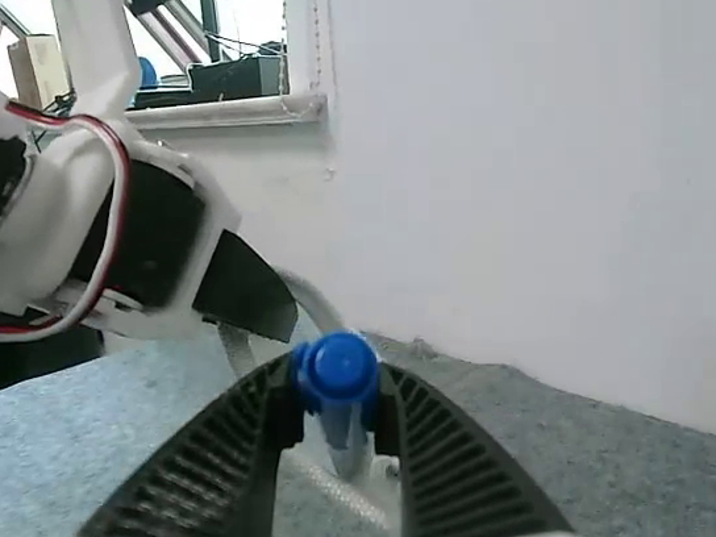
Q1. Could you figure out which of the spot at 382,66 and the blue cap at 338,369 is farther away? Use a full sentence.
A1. Between the blue cap at 338,369 and the spot at 382,66, the one that lies farther from the camera is the spot at 382,66.

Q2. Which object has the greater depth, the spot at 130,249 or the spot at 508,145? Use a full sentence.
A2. Depth comparison of the spot at 130,249 and the spot at 508,145: the farther is the spot at 508,145.

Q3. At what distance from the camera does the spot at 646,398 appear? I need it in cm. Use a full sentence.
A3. The spot at 646,398 has a depth from the camera of 45.5 centimeters.

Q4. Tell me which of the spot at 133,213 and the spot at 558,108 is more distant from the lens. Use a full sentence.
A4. Checking the spot at 133,213 against the spot at 558,108, the farther from the camera turns out to be the spot at 558,108.

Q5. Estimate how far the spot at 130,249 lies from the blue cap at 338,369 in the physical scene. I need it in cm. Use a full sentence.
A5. The vector from the blue cap at 338,369 to the spot at 130,249 has a length of 6.8 centimeters.

